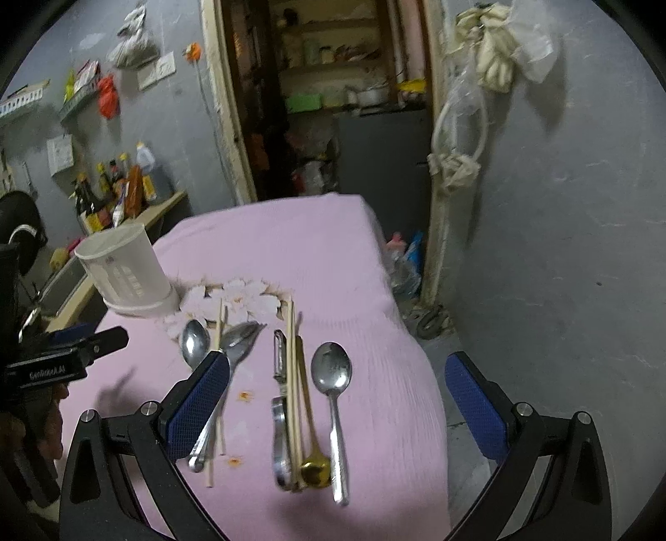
What's the depth of the spot at pixel (461,89) in this frame, in m? Format: JSON
Answer:
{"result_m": 0.467}
Checking: how far is the gold spoon at (314,468) from my camera right now, in m? Format: JSON
Answer:
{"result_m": 0.156}
What distance is the steel spoon at (333,371) from the camera at, in m? Format: JSON
Answer:
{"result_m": 0.208}
Compute the depth of the peeler at (280,362) in camera coordinates. Use m. Format: JSON
Answer:
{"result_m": 0.229}
How far from the camera would you say the spot at pixel (336,383) is, in m? Format: JSON
Answer:
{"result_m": 0.205}
Give an estimate of the distance between the steel spoon at (333,371) and the peeler at (280,362). Use m. Format: JSON
Answer:
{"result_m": 0.054}
Estimate the camera's range to the spot at pixel (404,135). Use m. Format: JSON
Answer:
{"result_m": 1.016}
Distance from camera: which is greater, the spot at pixel (398,411) or the spot at pixel (485,436)? Format: JSON
Answer:
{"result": "spot at pixel (398,411)"}
